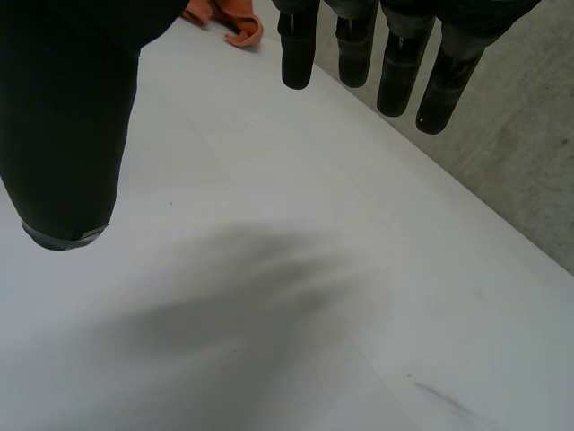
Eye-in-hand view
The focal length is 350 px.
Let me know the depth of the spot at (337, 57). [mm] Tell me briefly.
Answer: The spot at (337, 57) sits 867 mm from the camera.
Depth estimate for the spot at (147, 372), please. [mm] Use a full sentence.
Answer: The spot at (147, 372) appears at a camera distance of 154 mm.
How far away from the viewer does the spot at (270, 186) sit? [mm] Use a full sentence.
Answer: From where the picture was taken, the spot at (270, 186) is about 315 mm away.
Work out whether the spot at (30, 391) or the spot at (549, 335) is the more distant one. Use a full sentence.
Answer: Between the spot at (549, 335) and the spot at (30, 391), the one that lies farther from the camera is the spot at (549, 335).
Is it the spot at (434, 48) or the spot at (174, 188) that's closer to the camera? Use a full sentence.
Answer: Checking the spot at (434, 48) against the spot at (174, 188), the one with less depth is the spot at (174, 188).
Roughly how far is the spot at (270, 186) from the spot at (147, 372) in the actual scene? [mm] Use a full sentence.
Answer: The actual distance between the spot at (270, 186) and the spot at (147, 372) is close to 193 mm.
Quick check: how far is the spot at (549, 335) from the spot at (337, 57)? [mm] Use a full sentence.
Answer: From the spot at (549, 335) to the spot at (337, 57) it is 734 mm.
